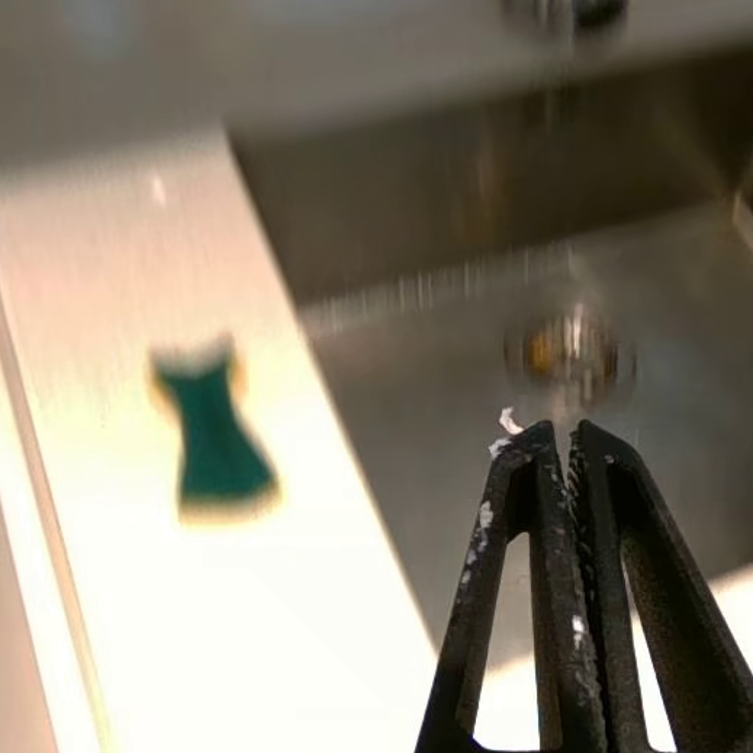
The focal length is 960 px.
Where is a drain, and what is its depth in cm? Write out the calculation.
Pixel: (569, 354)
Edge pixels: (533, 323), (615, 391)
Apparent size = sqrt((615 - 533)^2 + (391 - 323)^2) = 107 px
True size: about 9.3 cm
Depth = focal length * true size / apparent size = 960 * 9.3 / 107 = 83.4 cm
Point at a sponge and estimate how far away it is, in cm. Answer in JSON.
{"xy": [227, 478], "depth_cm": 49.4}
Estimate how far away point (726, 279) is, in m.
0.879
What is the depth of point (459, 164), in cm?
72.0
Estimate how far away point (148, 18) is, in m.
0.629
